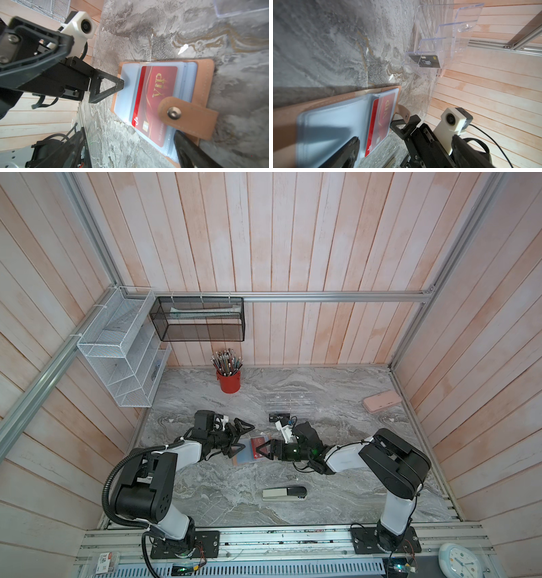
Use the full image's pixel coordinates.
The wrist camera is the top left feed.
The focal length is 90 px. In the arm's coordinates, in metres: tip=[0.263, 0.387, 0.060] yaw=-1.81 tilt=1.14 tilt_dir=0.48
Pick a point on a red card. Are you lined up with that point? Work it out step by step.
Red card: pixel (157, 94)
Where the gripper would land, going straight down: (152, 132)
Error right in the image ≈ 0.013 m
Error up in the image ≈ 0.041 m
Image right, in the arm's axes = (cos(yaw), sin(yaw)) = (cos(-1.81), sin(-1.81)) = (-0.237, -0.972)
Image up, in the arm's axes = (-sin(yaw), cos(yaw)) = (0.972, -0.237)
Move = error right × image right + error up × image up = 0.013 × (-0.237, -0.972) + 0.041 × (0.972, -0.237) = (0.037, -0.022) m
New position = tip + move = (0.263, 0.387) + (0.037, -0.022) = (0.300, 0.365) m
Length of the move = √(0.037² + (-0.022)²) = 0.043 m
Lined up (within 0.02 m)? 0.043 ≥ 0.02, so no
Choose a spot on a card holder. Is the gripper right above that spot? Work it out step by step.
Card holder: pixel (203, 81)
Where the gripper would land, going straight down: (152, 132)
Error right in the image ≈ 0.058 m
Error up in the image ≈ 0.047 m
Image right, in the arm's axes = (cos(yaw), sin(yaw)) = (cos(-1.81), sin(-1.81)) = (-0.237, -0.972)
Image up, in the arm's axes = (-sin(yaw), cos(yaw)) = (0.972, -0.237)
Move = error right × image right + error up × image up = 0.058 × (-0.237, -0.972) + 0.047 × (0.972, -0.237) = (0.032, -0.068) m
New position = tip + move = (0.263, 0.387) + (0.032, -0.068) = (0.295, 0.319) m
Length of the move = √(0.032² + (-0.068)²) = 0.075 m
Lined up (within 0.02 m)? 0.075 ≥ 0.02, so no
